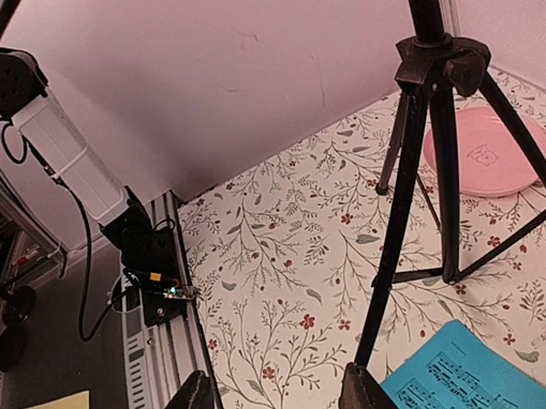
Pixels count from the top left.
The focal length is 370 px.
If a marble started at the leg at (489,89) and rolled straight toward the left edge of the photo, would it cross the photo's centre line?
yes
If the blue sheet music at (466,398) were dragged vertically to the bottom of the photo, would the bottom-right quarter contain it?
yes
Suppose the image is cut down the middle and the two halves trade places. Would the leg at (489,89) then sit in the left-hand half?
yes
